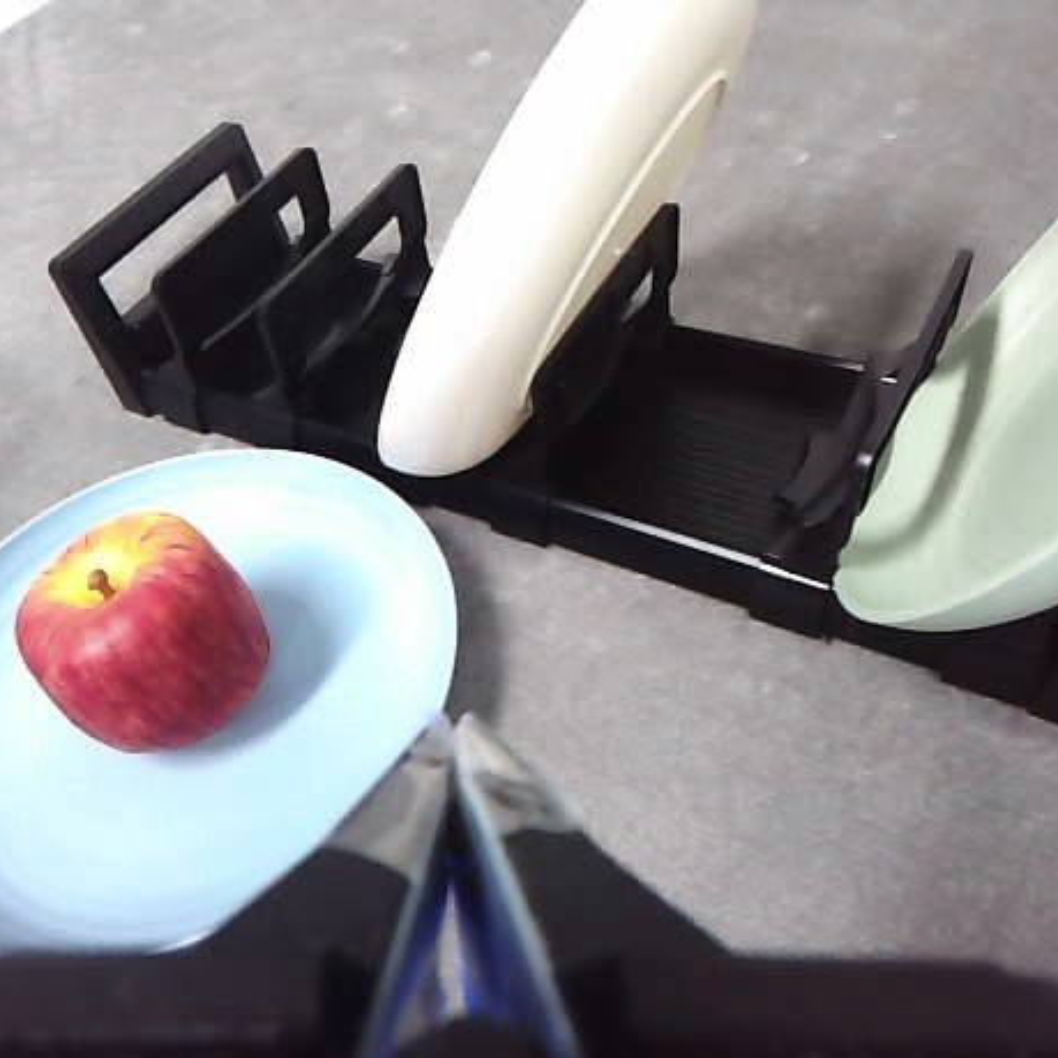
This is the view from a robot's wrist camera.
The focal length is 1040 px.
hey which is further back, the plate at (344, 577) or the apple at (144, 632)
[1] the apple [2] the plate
[2]
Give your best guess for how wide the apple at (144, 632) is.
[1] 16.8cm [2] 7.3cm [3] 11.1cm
[2]
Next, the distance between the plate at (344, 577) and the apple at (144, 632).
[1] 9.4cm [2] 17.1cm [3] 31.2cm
[1]
